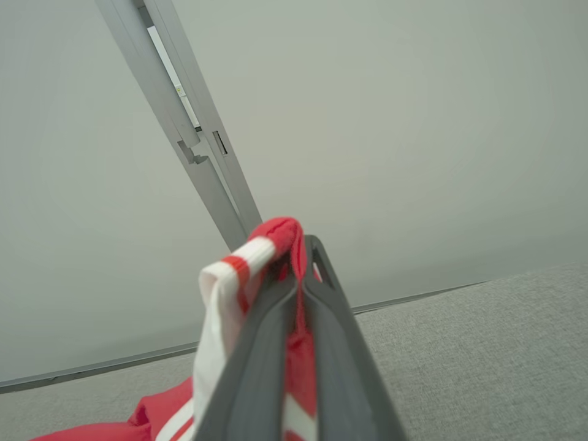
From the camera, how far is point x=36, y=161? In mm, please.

~429 millimetres

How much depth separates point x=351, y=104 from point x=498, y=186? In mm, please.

~70 millimetres

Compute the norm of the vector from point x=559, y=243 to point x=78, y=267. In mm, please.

~865 millimetres

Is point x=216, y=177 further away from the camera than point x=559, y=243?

no

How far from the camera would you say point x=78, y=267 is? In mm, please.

~536 millimetres

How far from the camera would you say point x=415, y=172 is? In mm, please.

~457 millimetres

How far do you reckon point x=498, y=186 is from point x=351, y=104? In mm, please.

~273 millimetres

